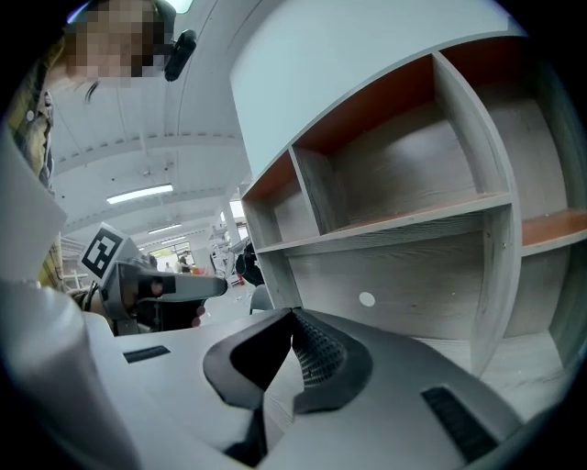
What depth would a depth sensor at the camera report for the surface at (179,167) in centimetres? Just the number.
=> 197.6
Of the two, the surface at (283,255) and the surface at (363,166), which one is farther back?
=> surface at (283,255)
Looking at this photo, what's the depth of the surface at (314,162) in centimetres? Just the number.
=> 30.2
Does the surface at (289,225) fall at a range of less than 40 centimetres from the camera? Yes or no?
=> No
